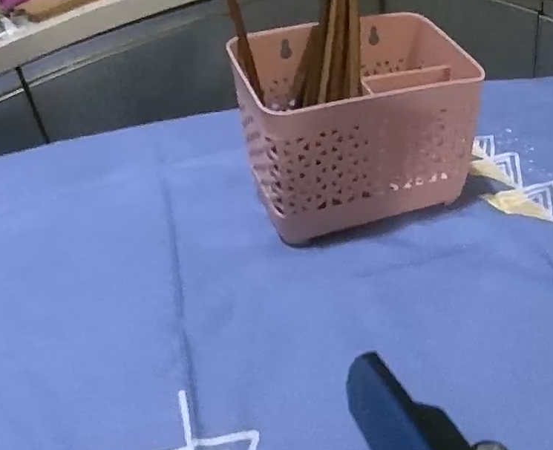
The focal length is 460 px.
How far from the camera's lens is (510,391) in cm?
22.6

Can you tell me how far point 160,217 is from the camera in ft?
1.17

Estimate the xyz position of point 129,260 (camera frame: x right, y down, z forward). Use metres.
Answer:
(-0.107, 0.026, 0.322)

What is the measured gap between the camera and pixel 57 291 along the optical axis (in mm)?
302

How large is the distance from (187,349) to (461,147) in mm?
233

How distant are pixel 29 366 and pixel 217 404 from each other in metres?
0.13

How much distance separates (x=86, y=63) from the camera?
0.63m

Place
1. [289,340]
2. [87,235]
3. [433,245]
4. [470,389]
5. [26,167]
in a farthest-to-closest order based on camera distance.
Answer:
[26,167] → [87,235] → [433,245] → [289,340] → [470,389]

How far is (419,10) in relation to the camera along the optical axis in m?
0.85

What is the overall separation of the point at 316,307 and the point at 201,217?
124 mm

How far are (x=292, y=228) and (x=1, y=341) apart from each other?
216mm

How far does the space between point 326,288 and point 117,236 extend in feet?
0.55

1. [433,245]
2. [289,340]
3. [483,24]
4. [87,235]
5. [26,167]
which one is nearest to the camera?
[289,340]

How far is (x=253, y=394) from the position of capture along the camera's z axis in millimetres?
238

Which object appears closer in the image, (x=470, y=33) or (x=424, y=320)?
(x=424, y=320)

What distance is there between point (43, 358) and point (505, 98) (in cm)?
53.3

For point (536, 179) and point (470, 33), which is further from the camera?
point (470, 33)

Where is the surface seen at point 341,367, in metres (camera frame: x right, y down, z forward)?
(0.039, 0.079, 0.248)

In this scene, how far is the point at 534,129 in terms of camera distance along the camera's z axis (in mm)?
428

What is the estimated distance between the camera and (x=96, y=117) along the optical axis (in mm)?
679

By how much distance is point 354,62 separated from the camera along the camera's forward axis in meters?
0.30

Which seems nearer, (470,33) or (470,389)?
(470,389)

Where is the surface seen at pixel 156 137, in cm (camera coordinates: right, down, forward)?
(-12.4, -9.3, 46.7)
